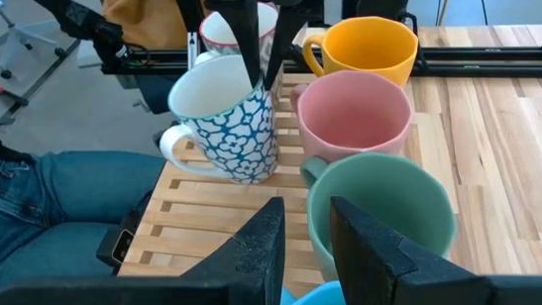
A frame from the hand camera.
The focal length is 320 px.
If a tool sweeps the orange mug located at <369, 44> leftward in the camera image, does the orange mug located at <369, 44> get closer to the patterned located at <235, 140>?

yes

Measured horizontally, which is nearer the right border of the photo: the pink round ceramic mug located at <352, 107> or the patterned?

the pink round ceramic mug

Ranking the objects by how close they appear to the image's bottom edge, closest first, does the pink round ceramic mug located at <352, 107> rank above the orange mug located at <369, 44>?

yes

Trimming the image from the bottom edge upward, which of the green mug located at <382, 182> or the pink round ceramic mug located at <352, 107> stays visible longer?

the pink round ceramic mug

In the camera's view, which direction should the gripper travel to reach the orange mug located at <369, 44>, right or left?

right

